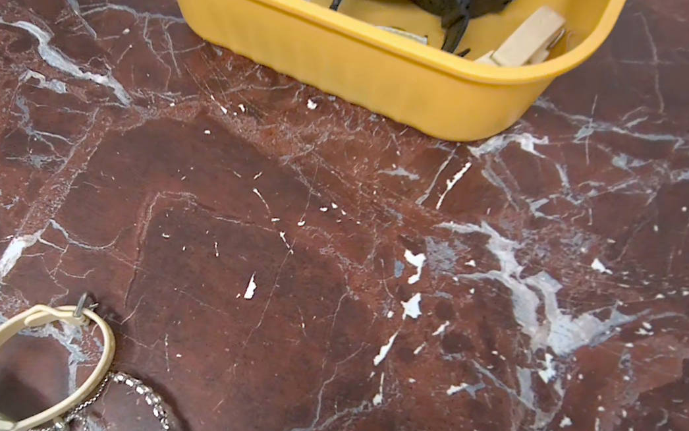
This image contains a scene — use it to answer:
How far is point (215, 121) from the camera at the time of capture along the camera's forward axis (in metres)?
0.271

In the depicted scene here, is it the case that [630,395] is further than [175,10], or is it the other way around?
[175,10]

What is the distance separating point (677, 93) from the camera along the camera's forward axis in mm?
301

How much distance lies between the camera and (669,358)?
23.8 cm

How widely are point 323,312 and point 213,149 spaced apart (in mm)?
112

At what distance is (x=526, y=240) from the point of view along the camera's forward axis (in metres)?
0.256

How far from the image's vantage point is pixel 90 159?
9.94 inches

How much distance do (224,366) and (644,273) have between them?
0.702 ft

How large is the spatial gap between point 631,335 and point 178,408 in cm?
22.1

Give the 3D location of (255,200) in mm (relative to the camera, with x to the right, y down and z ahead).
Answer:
(-52, -7, 251)

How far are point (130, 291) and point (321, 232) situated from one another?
0.357 ft

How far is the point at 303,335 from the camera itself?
223 mm

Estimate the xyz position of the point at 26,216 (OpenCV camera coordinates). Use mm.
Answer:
(-187, -1, 234)

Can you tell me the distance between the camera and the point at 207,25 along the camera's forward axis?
272 millimetres

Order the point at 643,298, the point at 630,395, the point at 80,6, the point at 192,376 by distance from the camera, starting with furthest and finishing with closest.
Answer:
the point at 80,6 → the point at 643,298 → the point at 630,395 → the point at 192,376

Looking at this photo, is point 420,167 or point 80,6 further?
point 80,6

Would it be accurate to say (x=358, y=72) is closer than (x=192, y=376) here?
No

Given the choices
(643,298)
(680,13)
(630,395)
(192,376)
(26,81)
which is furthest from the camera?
(680,13)

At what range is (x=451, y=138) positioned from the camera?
26.5 centimetres

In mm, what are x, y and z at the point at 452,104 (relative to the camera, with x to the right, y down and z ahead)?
(49, -49, 240)

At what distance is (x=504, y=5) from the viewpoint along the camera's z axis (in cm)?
29.8

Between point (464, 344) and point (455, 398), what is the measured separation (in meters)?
0.025
